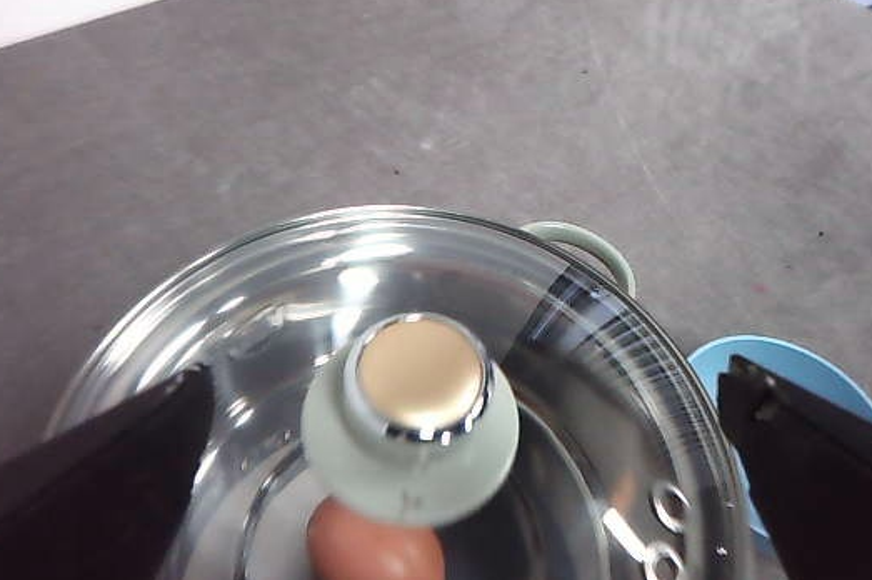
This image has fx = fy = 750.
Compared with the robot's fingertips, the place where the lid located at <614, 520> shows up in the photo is lower.
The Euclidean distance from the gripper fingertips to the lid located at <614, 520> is 22.1 centimetres.
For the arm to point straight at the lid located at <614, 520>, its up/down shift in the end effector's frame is 15.6 centimetres down.
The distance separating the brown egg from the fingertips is 19.8 centimetres.
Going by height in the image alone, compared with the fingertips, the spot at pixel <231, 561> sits lower.
